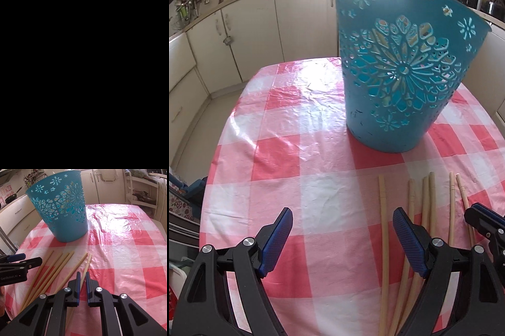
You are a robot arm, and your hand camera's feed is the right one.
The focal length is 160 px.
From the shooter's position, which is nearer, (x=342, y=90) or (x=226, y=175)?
(x=226, y=175)

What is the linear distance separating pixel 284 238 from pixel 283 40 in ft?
3.645

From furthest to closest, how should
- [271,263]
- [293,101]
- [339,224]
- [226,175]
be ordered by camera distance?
[293,101] → [226,175] → [339,224] → [271,263]

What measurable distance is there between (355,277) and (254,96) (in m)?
0.285

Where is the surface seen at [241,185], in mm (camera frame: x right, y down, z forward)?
(-101, 18, 146)

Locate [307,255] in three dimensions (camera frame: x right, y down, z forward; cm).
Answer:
(-2.4, 7.2, 11.5)

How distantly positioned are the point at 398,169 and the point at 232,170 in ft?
0.600

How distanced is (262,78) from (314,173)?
24.4 centimetres

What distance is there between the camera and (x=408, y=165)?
0.523ft

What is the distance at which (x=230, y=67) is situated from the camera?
79.6cm

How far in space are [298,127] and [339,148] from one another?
0.060 meters

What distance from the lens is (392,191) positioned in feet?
0.475

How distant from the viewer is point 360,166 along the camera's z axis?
0.523 ft

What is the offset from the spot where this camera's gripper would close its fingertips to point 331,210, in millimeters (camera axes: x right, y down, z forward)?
(-9, 3, 6)

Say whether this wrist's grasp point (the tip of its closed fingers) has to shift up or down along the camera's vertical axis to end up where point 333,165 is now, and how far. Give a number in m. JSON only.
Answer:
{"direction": "up", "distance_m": 0.037}

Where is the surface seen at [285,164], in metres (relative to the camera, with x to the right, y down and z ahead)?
(-0.053, -0.004, 0.160)

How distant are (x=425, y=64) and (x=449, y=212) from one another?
0.456 ft

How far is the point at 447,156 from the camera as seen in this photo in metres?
0.164

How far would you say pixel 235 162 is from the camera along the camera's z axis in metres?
0.160

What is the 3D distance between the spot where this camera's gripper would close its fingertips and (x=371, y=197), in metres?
0.031

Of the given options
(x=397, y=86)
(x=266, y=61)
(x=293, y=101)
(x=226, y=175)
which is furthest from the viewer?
(x=266, y=61)

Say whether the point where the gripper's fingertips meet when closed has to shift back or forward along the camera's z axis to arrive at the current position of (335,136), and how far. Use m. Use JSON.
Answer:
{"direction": "forward", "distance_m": 0.048}

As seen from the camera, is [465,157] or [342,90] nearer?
[465,157]

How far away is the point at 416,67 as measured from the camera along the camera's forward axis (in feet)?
0.246

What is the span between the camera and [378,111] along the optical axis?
0.122 metres

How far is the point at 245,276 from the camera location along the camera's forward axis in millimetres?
47
